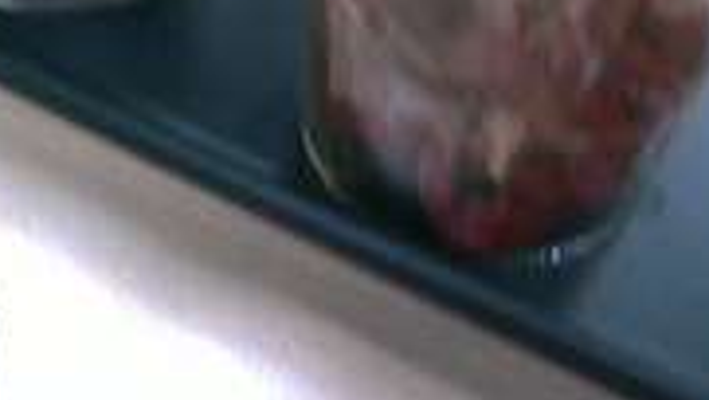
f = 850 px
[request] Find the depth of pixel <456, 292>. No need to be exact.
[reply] 13 centimeters.
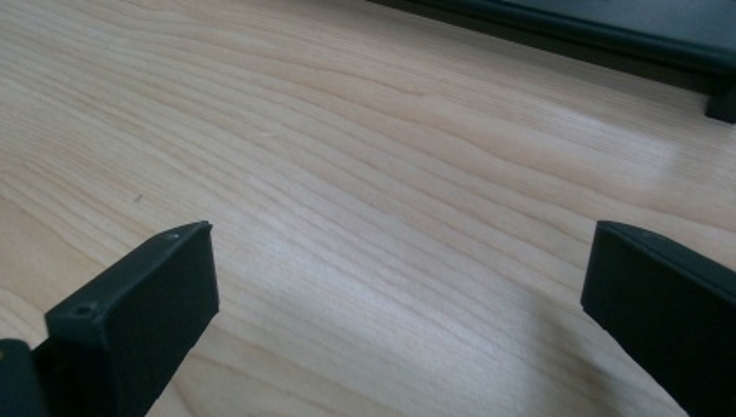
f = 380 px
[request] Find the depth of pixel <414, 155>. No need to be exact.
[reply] 14 centimeters.
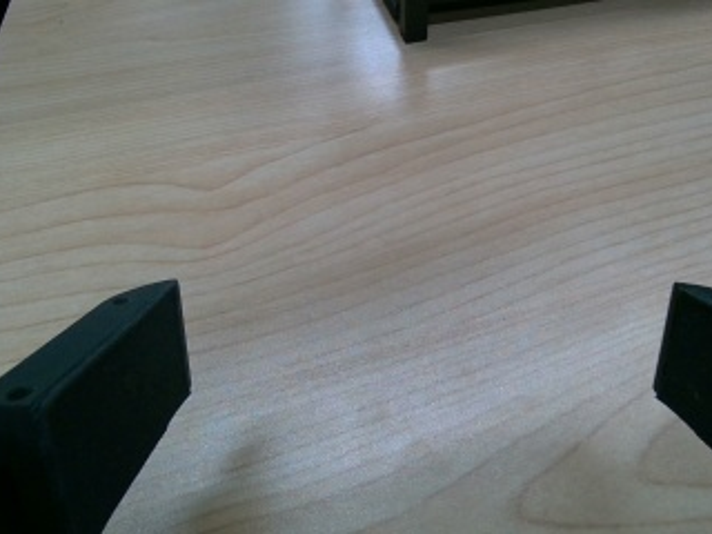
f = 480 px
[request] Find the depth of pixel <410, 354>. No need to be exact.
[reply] 12 centimeters.
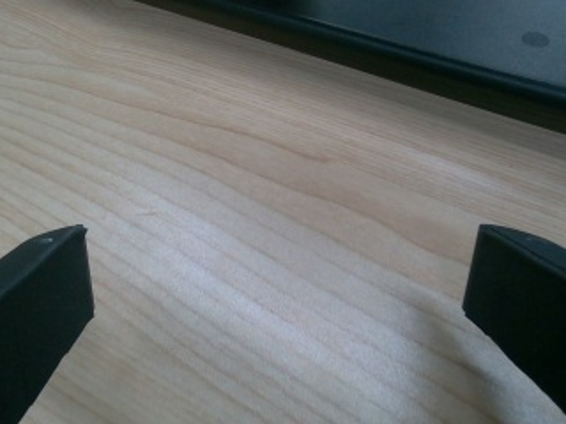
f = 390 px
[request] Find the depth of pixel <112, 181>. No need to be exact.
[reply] 13 centimeters.
